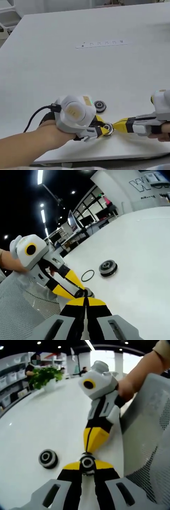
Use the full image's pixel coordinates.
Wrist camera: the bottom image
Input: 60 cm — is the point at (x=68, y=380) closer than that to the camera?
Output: No.
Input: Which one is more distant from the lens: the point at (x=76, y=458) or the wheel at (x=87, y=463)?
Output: The point at (x=76, y=458).
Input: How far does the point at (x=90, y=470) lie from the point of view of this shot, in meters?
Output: About 0.112 m.
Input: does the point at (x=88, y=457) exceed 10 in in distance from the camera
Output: No.
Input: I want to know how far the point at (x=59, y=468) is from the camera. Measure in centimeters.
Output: About 13.1 cm.
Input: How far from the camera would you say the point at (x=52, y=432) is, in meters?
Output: About 0.213 m.
